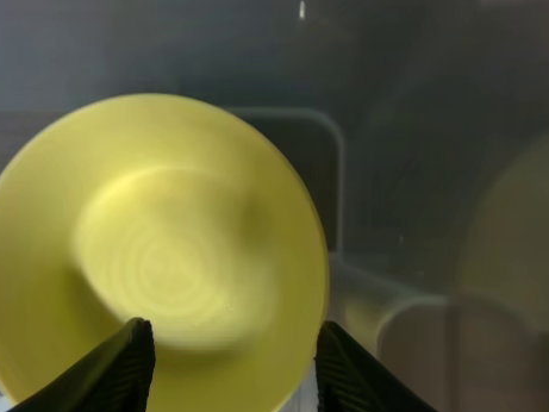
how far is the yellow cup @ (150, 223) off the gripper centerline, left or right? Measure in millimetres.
35 to the left

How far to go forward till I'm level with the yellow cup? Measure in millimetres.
80

